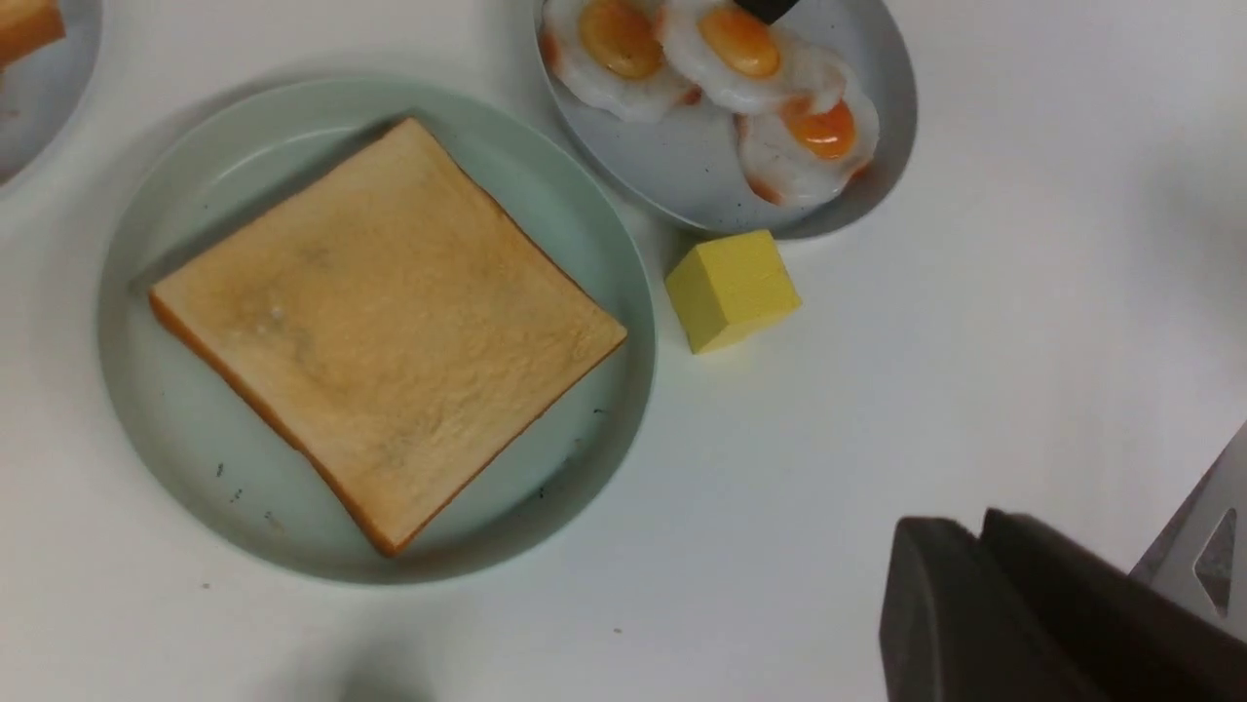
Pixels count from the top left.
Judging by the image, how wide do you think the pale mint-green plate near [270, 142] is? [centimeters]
About 18.7 centimeters.

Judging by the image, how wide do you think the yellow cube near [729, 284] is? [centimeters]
About 4.6 centimeters.

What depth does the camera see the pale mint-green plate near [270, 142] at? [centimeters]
About 32.4 centimeters.

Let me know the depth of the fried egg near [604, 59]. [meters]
About 0.380 meters.

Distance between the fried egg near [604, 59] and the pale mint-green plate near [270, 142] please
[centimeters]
About 14.2 centimeters.

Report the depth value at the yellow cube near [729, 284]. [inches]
About 13.3 inches.

